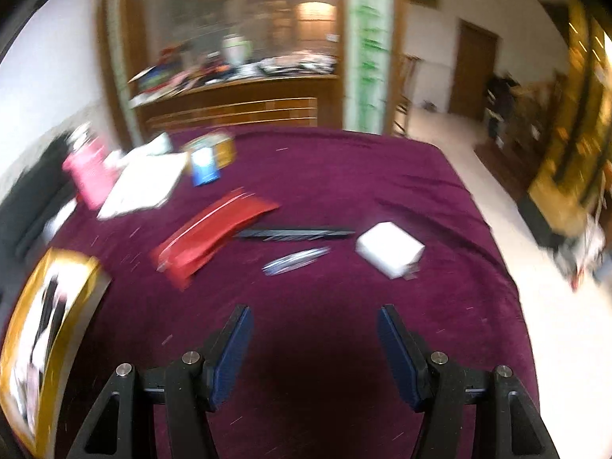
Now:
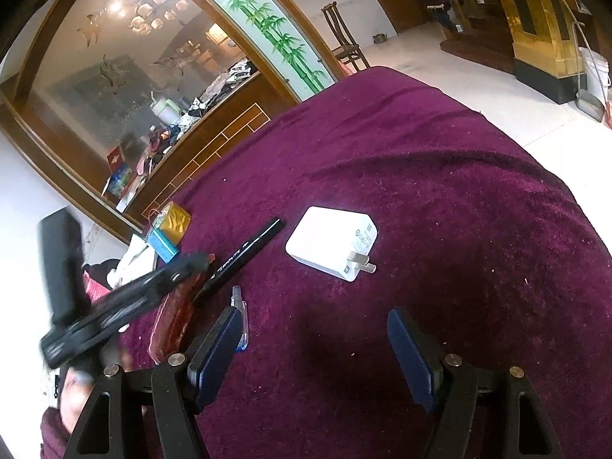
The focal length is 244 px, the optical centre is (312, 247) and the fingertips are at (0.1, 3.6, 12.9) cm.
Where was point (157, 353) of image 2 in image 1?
[172, 261]
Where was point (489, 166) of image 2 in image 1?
[486, 261]
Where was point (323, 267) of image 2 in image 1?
[379, 260]
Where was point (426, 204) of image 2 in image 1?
[445, 260]
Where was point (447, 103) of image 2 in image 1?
[475, 210]
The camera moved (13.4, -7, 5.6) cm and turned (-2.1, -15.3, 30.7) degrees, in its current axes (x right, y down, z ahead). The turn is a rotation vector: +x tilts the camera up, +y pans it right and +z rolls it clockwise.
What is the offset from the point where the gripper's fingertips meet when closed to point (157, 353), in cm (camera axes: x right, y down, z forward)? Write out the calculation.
Match in image 1: (172, 261)
Lens distortion: too large to triangulate
Estimated depth ≈ 23.7 cm
Right of the camera ≈ -19.3 cm
Down from the camera ≈ 13.1 cm
From the fingertips = (right, down, depth) − fingertips = (-19.3, 13.1, 23.7) − (0.1, 3.6, 12.9) = (-19.4, 9.5, 10.8) cm
Between the fingers? no
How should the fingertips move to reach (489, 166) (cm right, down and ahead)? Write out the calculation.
Match in image 1: (486, 261)
Lens distortion: too large to triangulate
Estimated depth ≈ 14.4 cm
Right of the camera ≈ 13.7 cm
Down from the camera ≈ -6.2 cm
From the fingertips = (right, down, depth) − fingertips = (13.7, -6.2, 14.4) − (0.1, 3.6, 12.9) = (13.6, -9.8, 1.5) cm
Between the fingers? no
